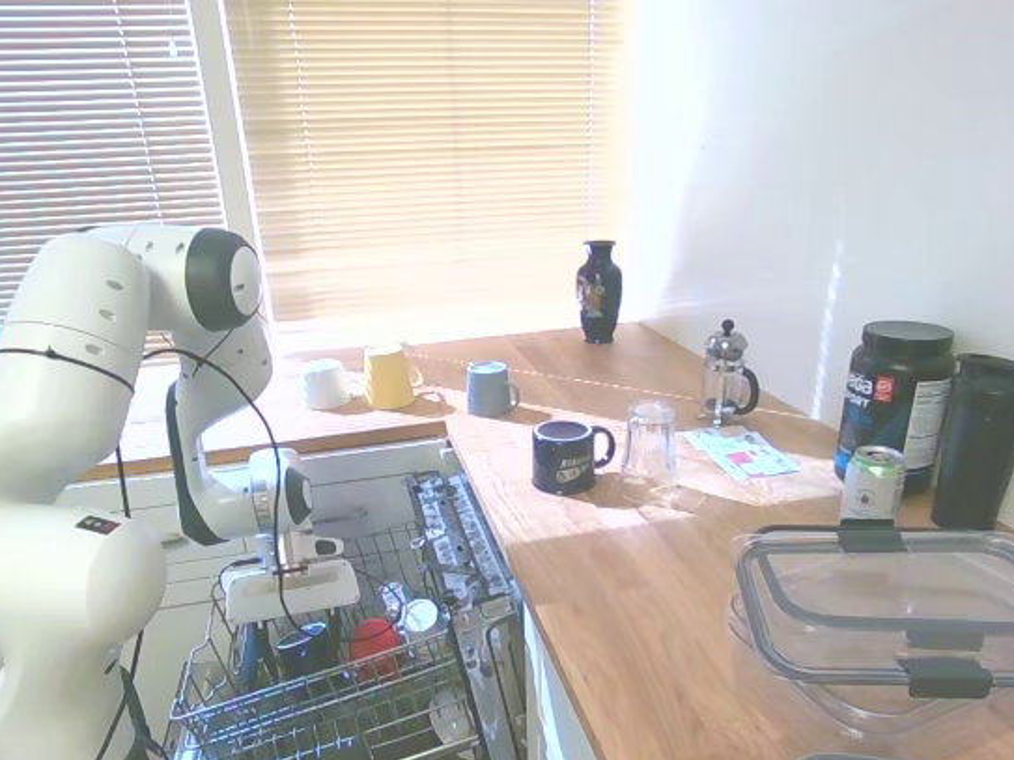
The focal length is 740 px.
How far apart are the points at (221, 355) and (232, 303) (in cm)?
15.0
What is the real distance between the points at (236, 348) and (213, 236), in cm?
16.8
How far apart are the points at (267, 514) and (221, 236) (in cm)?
42.8
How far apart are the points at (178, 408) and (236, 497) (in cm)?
16.0
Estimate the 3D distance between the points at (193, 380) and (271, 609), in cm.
40.0
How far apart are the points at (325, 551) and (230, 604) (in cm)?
15.9
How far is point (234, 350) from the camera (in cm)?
85.7
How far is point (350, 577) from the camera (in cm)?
113.7
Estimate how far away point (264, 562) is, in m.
1.109
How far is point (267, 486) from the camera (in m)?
1.023
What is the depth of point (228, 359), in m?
0.860
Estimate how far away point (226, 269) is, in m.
0.707
